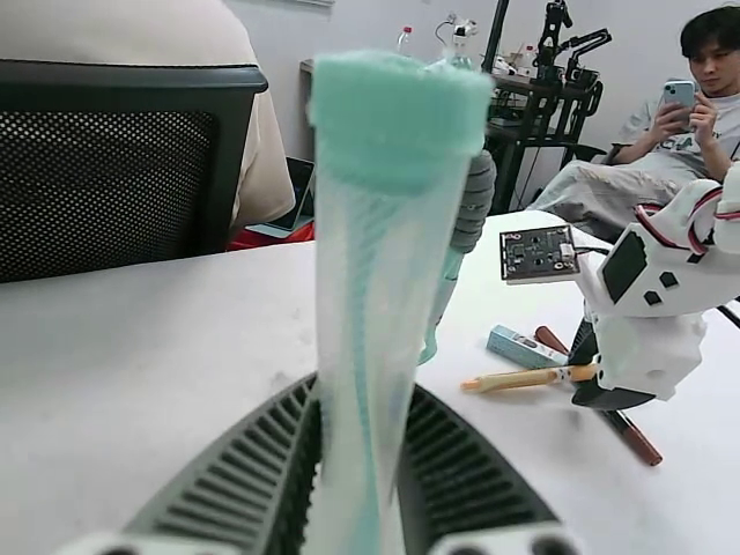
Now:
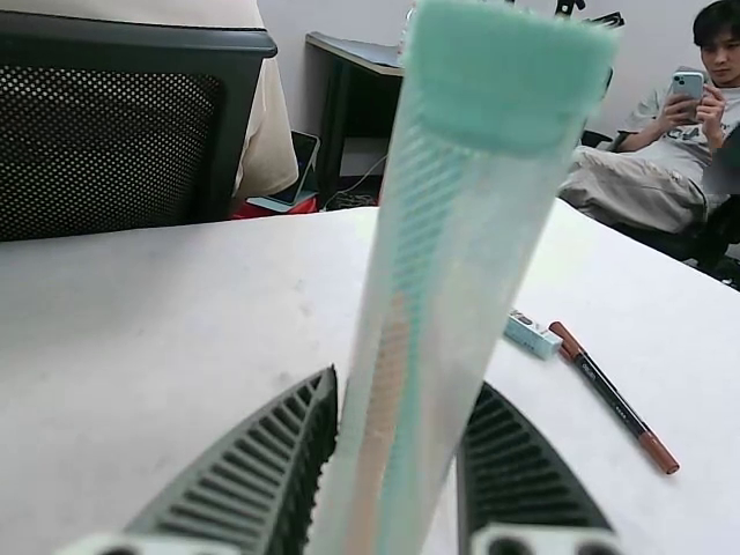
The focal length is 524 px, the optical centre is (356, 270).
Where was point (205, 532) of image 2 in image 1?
on the gripper
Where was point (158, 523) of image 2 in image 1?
on the gripper
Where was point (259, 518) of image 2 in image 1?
on the gripper
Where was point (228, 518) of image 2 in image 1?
on the gripper
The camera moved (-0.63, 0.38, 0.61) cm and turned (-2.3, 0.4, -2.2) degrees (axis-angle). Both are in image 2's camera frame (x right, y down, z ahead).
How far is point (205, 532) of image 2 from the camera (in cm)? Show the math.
Match in image 1: it moves with the camera, so can't triangulate
Depth ≈ 8.4 cm
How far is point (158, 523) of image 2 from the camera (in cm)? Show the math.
Match in image 1: it moves with the camera, so can't triangulate
Depth ≈ 8.5 cm
